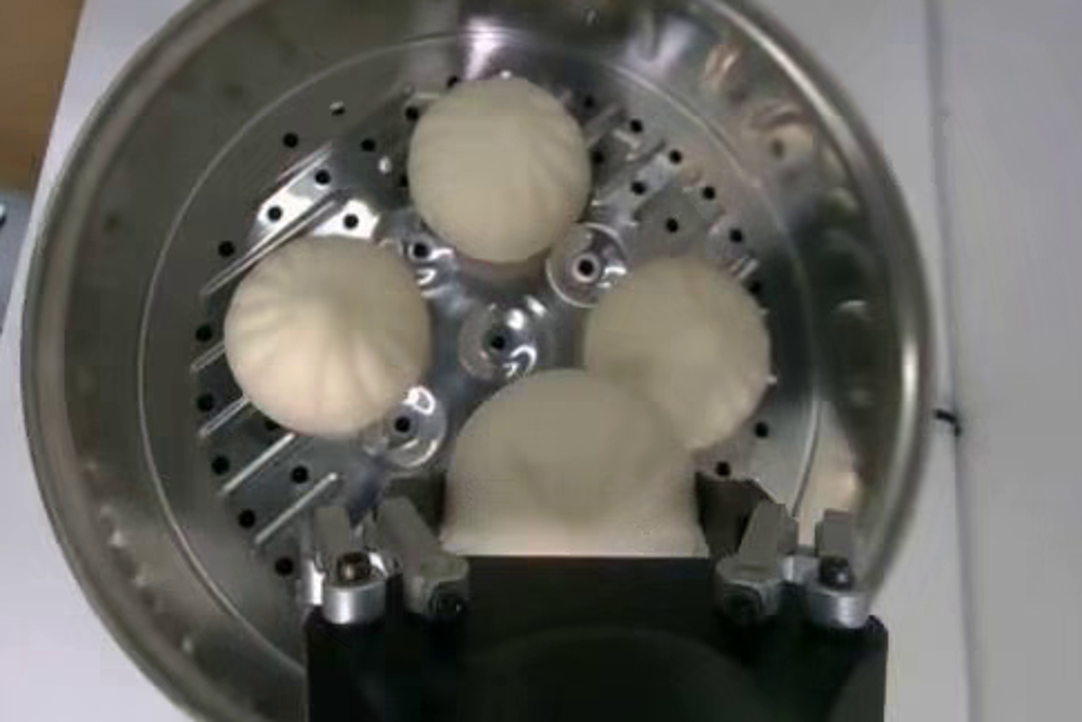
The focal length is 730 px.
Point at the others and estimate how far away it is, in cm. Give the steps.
Position in the image: (499, 163)
Edges: (408, 170), (591, 170)
Apparent span = 591 - 408 = 183 px
Actual span ≈ 7.2 cm
Distance = focal length * actual span / apparent span = 730 * 7.2 / 183 = 28.7 cm
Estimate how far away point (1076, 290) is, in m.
0.506
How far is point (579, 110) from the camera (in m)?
0.338
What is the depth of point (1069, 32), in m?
0.556
